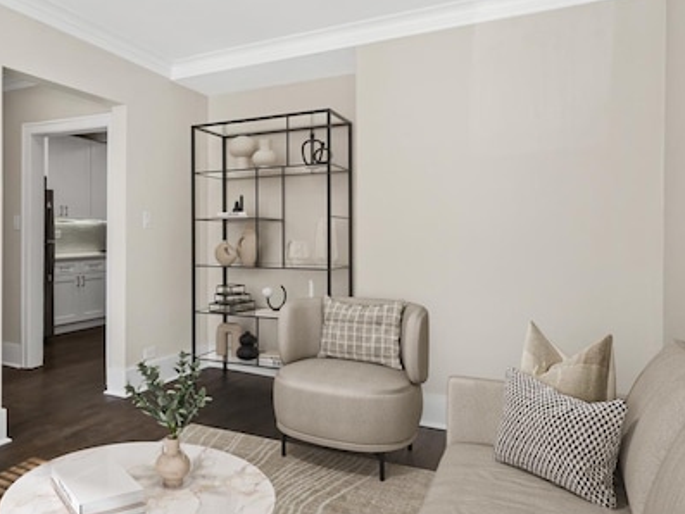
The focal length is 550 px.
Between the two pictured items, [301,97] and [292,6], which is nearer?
[292,6]

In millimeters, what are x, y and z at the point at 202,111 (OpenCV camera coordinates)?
(-1267, -1316, 4802)

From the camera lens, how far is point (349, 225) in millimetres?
4425

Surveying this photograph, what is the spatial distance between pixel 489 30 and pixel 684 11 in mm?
989

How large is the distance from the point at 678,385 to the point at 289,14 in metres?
2.88

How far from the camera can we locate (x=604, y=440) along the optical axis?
1.86 m

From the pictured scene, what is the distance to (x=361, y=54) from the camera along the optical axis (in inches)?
148

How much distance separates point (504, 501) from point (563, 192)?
211cm

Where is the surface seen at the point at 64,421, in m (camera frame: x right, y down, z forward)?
(-1.77, 1.05, 3.37)

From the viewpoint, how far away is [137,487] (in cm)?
167

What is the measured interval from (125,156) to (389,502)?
290 centimetres

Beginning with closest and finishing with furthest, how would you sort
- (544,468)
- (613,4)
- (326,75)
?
(544,468) < (613,4) < (326,75)

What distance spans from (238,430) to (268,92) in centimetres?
280

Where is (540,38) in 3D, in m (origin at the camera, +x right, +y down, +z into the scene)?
(1.14, -1.28, 3.38)

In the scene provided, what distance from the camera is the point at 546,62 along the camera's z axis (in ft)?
11.1

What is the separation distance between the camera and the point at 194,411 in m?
1.86

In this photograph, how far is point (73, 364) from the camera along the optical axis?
4799 mm

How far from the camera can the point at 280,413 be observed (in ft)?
9.89

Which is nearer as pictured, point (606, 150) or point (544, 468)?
point (544, 468)

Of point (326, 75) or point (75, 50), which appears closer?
point (75, 50)

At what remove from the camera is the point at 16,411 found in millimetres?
3510

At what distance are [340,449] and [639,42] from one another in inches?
106

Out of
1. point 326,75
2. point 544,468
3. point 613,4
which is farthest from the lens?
point 326,75
